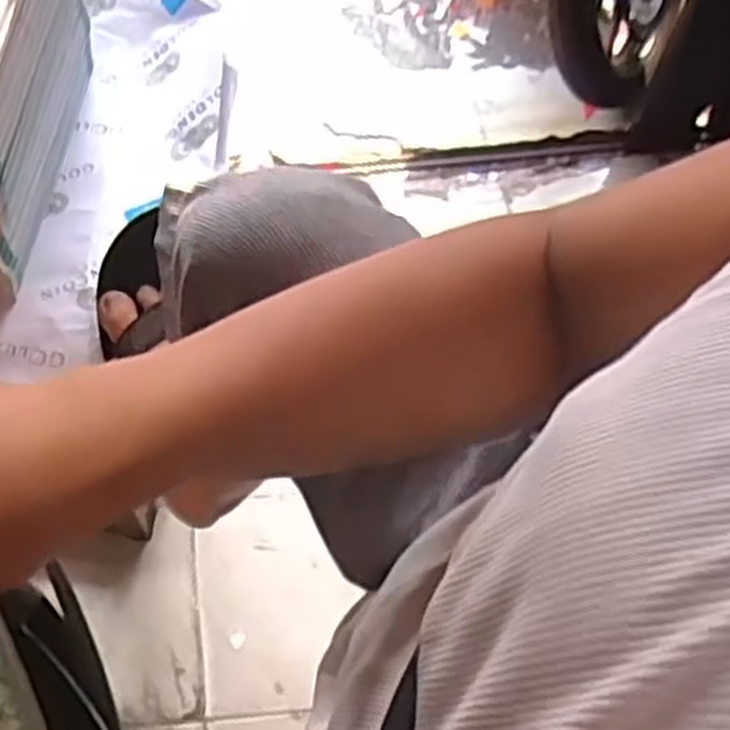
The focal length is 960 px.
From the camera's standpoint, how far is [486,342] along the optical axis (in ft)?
1.27

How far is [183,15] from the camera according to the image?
95.5cm

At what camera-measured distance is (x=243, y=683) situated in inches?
50.67

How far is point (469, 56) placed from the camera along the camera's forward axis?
170.0cm

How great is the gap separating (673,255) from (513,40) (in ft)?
4.82

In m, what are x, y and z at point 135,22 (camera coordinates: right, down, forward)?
(-0.245, -0.367, 0.972)

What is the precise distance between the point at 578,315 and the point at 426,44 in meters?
1.46

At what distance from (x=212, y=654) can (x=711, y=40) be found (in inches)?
43.91

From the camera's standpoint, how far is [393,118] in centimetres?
164.4

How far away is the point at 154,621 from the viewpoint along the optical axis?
1283 millimetres

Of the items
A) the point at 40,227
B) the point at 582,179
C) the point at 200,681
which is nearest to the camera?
the point at 40,227

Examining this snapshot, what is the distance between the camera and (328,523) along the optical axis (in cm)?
57.4

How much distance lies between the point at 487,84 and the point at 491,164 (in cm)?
15.9

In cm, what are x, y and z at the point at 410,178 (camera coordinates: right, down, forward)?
(7.2, -31.8, 162.9)

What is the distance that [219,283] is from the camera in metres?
0.51

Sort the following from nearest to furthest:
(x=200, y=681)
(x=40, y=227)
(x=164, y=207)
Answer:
(x=164, y=207)
(x=40, y=227)
(x=200, y=681)

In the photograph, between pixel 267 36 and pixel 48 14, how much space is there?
1.00 meters

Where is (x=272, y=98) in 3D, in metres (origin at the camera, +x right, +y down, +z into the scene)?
(-0.164, -0.473, 1.657)

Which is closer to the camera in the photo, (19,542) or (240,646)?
(19,542)

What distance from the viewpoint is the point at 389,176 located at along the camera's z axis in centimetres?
162.7

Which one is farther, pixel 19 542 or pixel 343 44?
pixel 343 44

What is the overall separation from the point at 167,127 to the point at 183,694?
748mm

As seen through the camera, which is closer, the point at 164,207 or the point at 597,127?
the point at 164,207
